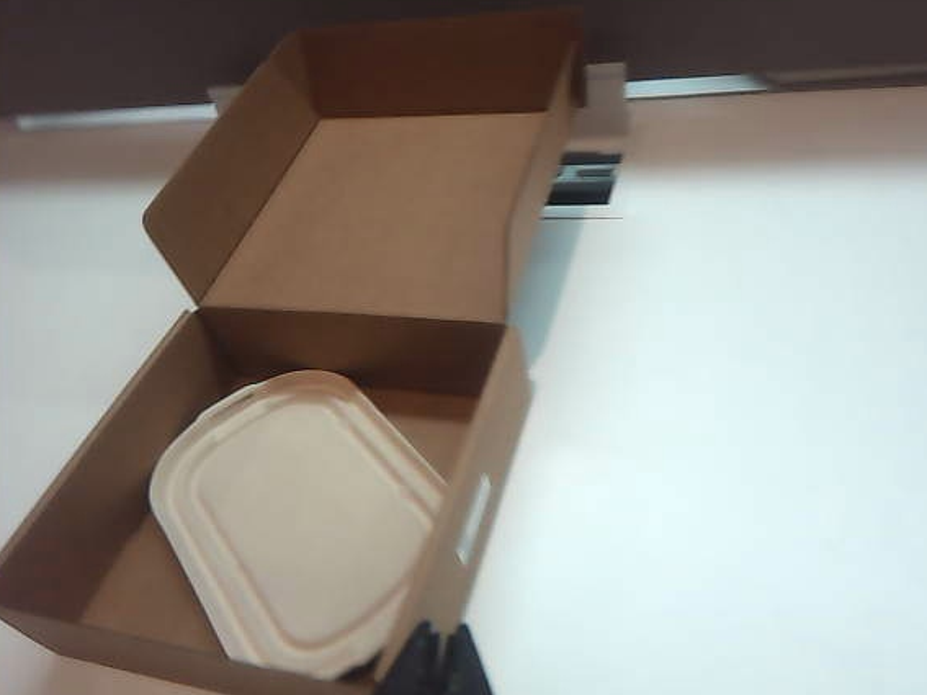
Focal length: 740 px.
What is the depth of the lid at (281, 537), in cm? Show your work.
Physical size ~ 12.8 cm
Edges: (191, 585), (426, 462)
Size in the image = sqrt((426 - 191)**2 + (585 - 462)**2) = 265 px
Distance = focal length * physical size / size in the image = 740 * 12.8 / 265 = 35.7 cm
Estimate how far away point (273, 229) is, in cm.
47.1
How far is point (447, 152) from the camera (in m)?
0.48
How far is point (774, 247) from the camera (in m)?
0.47
